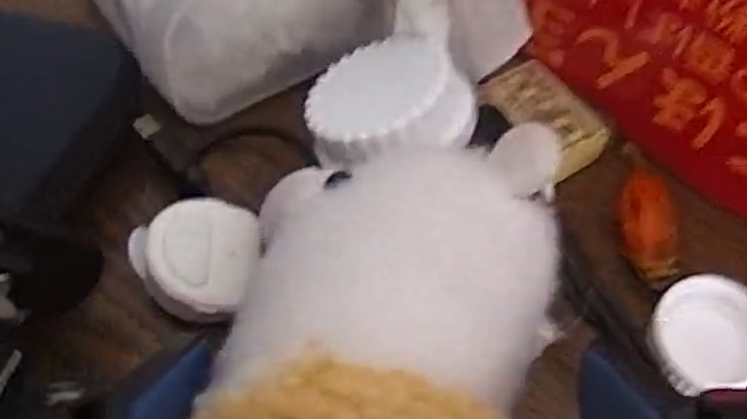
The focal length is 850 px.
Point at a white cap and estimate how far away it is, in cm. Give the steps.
Location: (394, 92)
Edge pixels: (305, 113), (469, 84)
Apparent span = √((469 - 305)² + (113 - 84)²) = 167 px
True span ≈ 4.1 cm
Distance from the camera = focal length × true span / apparent span = 850 × 4.1 / 167 = 20.9 cm
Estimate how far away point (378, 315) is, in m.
0.125
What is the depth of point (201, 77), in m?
0.211
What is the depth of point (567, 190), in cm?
21.9
